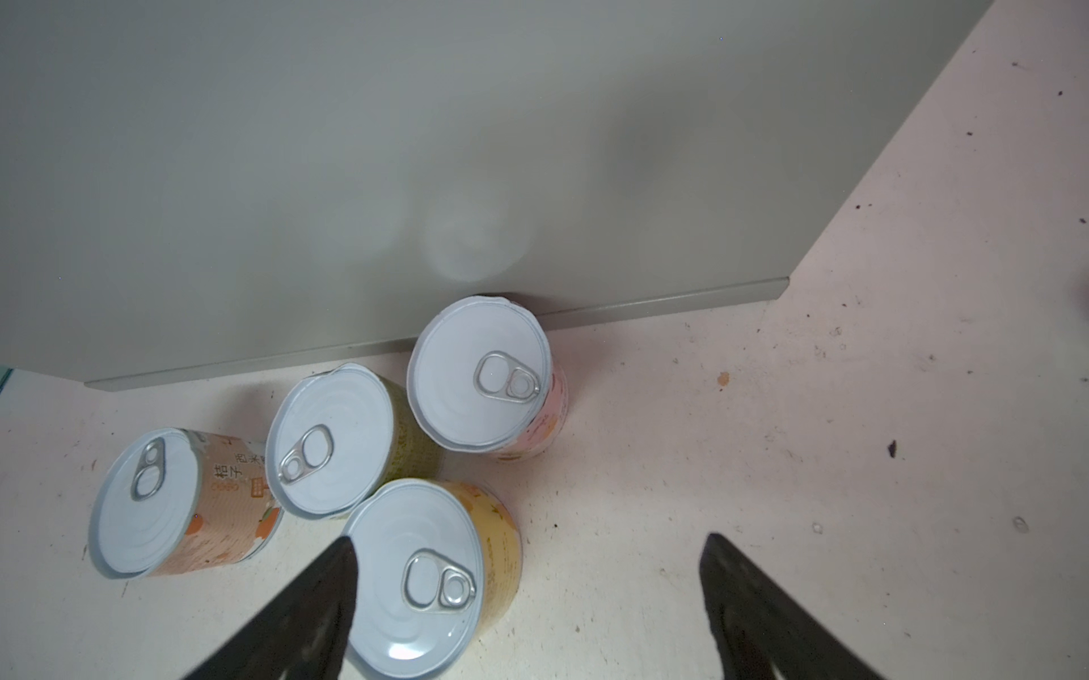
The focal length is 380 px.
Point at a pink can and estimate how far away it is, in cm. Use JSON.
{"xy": [485, 374], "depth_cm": 18.8}
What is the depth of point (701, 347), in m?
0.223
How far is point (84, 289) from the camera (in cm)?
18.9
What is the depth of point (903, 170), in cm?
22.7
